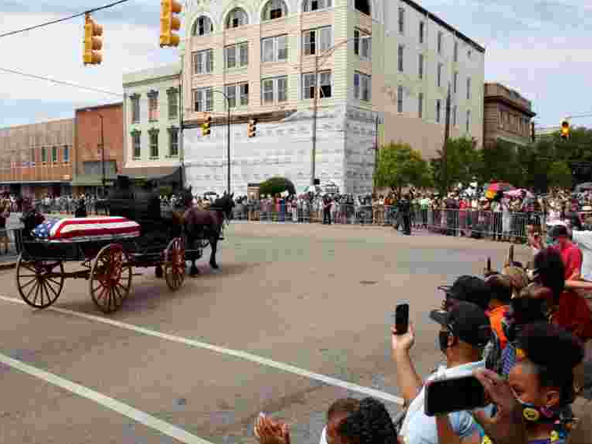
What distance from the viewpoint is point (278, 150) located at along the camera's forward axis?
141 feet

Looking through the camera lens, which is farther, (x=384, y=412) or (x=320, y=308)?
(x=320, y=308)

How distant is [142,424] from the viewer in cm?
510

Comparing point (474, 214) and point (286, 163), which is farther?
point (286, 163)

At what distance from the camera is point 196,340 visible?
7962 mm

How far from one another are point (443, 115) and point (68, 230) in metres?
49.1

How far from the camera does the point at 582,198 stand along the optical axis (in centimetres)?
3485

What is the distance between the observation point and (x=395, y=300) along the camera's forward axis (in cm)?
1066

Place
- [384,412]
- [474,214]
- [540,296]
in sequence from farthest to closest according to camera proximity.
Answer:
1. [474,214]
2. [540,296]
3. [384,412]

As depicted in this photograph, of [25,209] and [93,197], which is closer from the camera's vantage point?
[25,209]

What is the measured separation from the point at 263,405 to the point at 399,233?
2028 centimetres

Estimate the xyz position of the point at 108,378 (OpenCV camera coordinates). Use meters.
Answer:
(-2.12, 1.78, 6.39)

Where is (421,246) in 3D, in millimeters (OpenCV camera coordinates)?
(4410, 876, 19573)

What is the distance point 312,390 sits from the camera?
5920 millimetres

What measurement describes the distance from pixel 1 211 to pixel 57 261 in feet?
44.8

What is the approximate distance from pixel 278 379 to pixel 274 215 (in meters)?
29.5

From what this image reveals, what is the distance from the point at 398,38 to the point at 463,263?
1345 inches

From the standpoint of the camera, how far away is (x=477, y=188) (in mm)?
39120

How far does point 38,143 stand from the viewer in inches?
2474

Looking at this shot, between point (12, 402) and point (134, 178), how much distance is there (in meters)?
45.8

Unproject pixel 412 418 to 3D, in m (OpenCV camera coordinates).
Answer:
(0.51, 0.87, 2.45)

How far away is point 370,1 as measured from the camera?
136 ft

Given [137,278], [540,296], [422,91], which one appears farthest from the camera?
[422,91]
